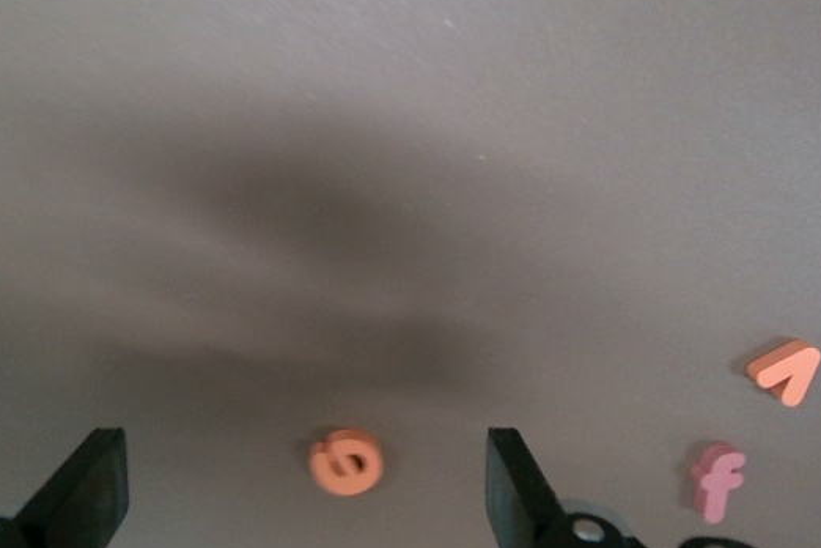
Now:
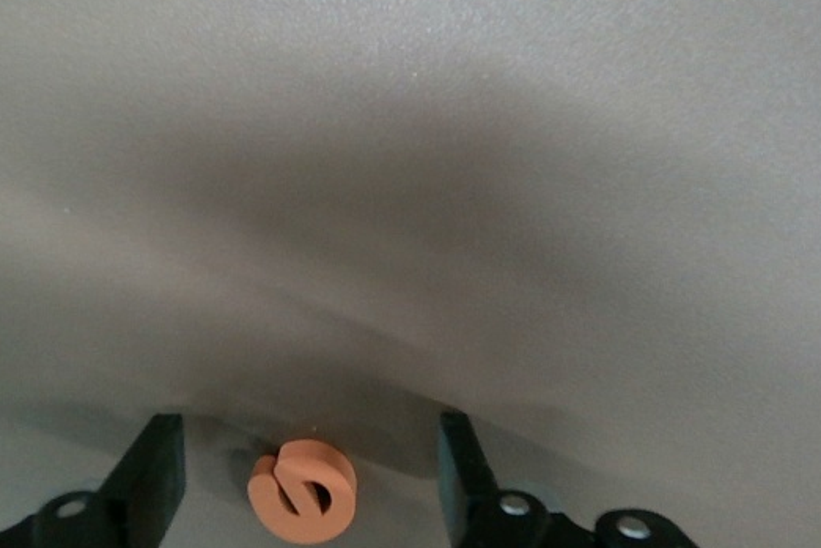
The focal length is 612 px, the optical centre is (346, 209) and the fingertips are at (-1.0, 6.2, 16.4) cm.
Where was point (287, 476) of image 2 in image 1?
[336, 452]
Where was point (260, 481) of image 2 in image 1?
[318, 456]
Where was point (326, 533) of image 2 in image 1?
[363, 486]
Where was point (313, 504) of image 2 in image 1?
[353, 469]
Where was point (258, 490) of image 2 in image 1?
[316, 463]
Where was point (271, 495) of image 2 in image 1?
[324, 465]
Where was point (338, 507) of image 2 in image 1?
[370, 470]
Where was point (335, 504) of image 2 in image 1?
[368, 468]
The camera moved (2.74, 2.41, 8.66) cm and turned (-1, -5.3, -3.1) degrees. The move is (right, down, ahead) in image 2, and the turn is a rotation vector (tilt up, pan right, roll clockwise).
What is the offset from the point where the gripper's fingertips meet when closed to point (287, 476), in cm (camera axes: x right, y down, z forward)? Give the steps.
In image 1: (336, 452)
Lens distortion: small
With the camera's turn undone = (336, 452) rotated by (1, 5.3, 3.1) degrees = (380, 441)
Parallax in x = 380 - 287 = 93 px
Pixels from centre = 380 - 346 = 34 px
Depth = (focal length * move right - pixels from centre * move ahead) / parallax = (612 * 2.74 - 34 * 8.66) / 93 = (1676.88 - 294.44) / 93 = 1382.44 / 93 = 14.9 cm
Right of the camera = (x - centre x) * depth / focal length = (287 - 346) * 14.9 / 612 = -1.4 cm
Down from the camera = (y - centre y) * depth / focal length = (476 - 209) * 14.9 / 612 = 6.5 cm
From the fingertips = (right, down, depth) - fingertips = (-1.4, 6.5, 14.9) - (-1.0, 6.2, 16.4) = (-0.4, 0.3, -1.5) cm
If I closed now, would that point be between the fingertips? yes
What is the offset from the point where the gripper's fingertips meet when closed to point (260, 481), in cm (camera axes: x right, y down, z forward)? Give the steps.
In image 1: (318, 456)
Lens distortion: small
With the camera's turn undone = (318, 456) rotated by (1, 5.3, 3.1) degrees = (362, 443)
Parallax in x = 362 - 260 = 102 px
Pixels from centre = 362 - 346 = 16 px
Depth = (focal length * move right - pixels from centre * move ahead) / parallax = (612 * 2.74 - 16 * 8.66) / 102 = (1676.88 - 138.56) / 102 = 1538.32 / 102 = 15.1 cm
Right of the camera = (x - centre x) * depth / focal length = (260 - 346) * 15.1 / 612 = -2.1 cm
Down from the camera = (y - centre y) * depth / focal length = (481 - 209) * 15.1 / 612 = 6.7 cm
From the fingertips = (right, down, depth) - fingertips = (-2.1, 6.7, 15.1) - (-1.0, 6.2, 16.4) = (-1.1, 0.5, -1.3) cm
If I closed now, would that point be between the fingertips? yes
